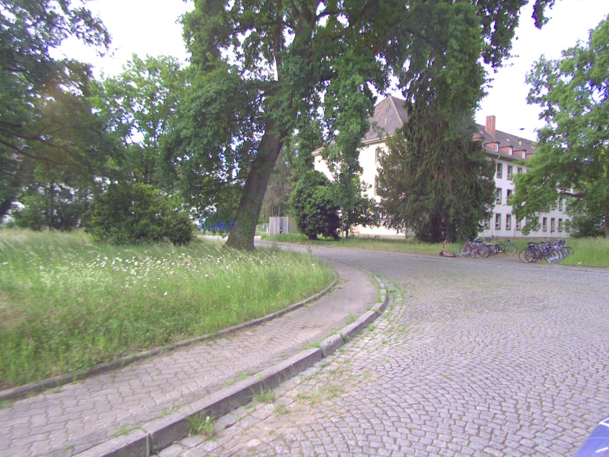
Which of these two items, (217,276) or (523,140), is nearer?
(217,276)

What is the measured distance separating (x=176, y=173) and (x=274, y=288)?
12.2 metres

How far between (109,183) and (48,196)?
23359 mm

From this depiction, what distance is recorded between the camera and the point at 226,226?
70.3ft

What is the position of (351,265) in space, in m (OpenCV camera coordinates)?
(1.89, 1.45, 16.01)

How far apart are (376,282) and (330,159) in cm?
382

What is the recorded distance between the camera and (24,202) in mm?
34596

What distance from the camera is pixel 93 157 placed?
2122cm

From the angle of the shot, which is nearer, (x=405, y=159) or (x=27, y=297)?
(x=27, y=297)

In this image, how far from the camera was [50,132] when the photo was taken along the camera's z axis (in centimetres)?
2155

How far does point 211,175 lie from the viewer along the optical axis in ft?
64.7

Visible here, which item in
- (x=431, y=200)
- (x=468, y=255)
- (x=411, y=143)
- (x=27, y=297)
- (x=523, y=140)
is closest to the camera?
(x=27, y=297)

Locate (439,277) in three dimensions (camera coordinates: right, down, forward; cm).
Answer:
(437, 153, 1299)

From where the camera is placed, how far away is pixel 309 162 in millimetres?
13179

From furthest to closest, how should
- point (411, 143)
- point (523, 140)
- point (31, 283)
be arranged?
point (523, 140) > point (411, 143) > point (31, 283)

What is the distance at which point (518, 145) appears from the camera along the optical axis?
66280 millimetres

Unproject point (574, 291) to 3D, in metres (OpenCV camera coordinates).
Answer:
(6.99, 1.56, 10.49)

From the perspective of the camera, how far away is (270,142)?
1750 cm

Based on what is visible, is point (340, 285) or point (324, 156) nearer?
point (340, 285)

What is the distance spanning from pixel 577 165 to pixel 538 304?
3936 cm

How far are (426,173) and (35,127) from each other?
25.6m

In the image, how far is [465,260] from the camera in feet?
65.8

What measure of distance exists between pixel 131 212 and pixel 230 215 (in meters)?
7.44
